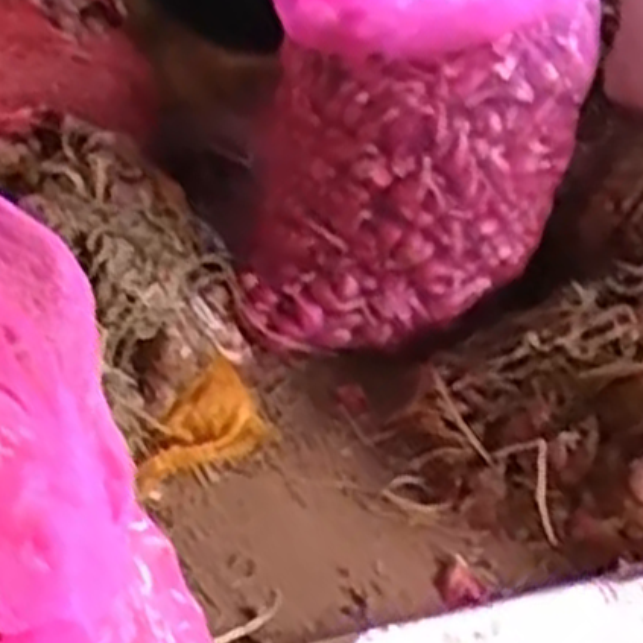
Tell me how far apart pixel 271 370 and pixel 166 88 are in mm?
430

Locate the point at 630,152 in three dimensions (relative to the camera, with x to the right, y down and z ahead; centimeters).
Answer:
(34.9, -19.1, 137.5)

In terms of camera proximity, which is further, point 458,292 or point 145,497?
point 458,292

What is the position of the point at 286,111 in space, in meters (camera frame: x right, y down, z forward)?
(-0.038, -0.225, 1.279)

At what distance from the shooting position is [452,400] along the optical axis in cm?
122.8

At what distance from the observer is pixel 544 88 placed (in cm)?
122.1

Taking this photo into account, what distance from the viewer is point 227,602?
1.06 m

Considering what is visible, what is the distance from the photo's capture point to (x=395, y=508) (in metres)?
1.16

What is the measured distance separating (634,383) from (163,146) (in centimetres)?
69.4

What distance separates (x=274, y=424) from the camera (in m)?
1.23

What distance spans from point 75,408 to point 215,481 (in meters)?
0.76

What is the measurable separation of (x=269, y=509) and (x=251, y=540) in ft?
0.13

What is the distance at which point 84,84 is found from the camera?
1.41m

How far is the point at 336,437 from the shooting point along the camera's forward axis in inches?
48.99

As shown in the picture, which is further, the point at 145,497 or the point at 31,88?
the point at 31,88

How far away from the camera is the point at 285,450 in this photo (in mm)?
1203

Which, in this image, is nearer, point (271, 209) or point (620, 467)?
point (620, 467)

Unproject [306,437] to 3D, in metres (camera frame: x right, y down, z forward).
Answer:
(-0.016, 0.120, 1.240)

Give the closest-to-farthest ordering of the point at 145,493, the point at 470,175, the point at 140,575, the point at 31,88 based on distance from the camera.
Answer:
the point at 140,575
the point at 145,493
the point at 470,175
the point at 31,88

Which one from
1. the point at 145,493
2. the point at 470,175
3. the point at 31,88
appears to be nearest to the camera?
the point at 145,493

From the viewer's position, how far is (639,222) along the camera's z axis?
1.29m

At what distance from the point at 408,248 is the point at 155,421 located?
1.047 ft

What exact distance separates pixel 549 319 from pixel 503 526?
22.1cm
